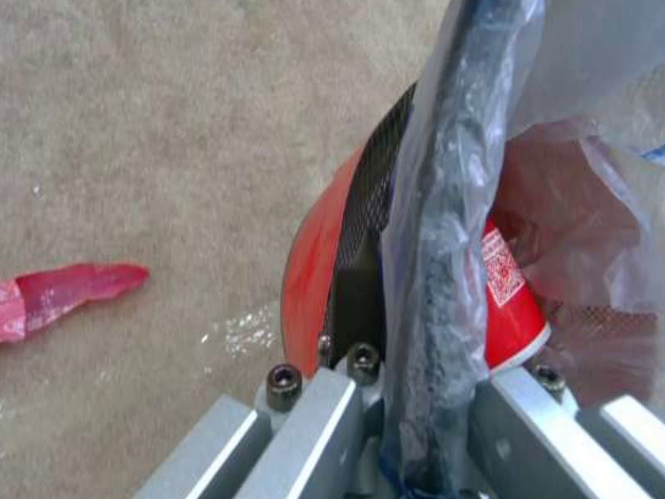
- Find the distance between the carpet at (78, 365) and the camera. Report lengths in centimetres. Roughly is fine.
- 40 centimetres
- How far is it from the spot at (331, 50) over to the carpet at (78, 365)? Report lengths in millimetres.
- 504 millimetres
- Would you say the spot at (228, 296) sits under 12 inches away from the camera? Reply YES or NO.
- NO
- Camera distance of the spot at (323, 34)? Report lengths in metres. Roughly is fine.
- 0.68 metres
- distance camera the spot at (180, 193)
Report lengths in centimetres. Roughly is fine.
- 50 centimetres
